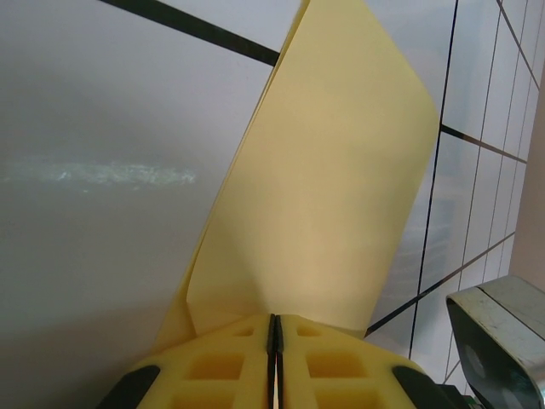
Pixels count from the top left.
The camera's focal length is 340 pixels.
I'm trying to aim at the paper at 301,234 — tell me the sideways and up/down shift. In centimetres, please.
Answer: Right: 0.8 cm / up: 1.7 cm.
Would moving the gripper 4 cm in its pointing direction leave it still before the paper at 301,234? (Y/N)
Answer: N.
